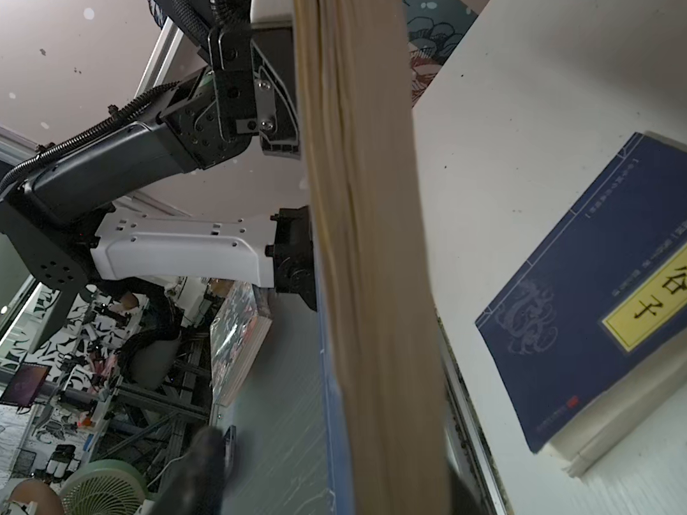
(1) Is the gripper more to the left than the book seen at (679, 247) is?
Solution: Yes
(2) Ignoring left-right and up-down, how far ahead of the fingers along the gripper's axis is the book seen at (679, 247)? Use cm.
Solution: 15.1
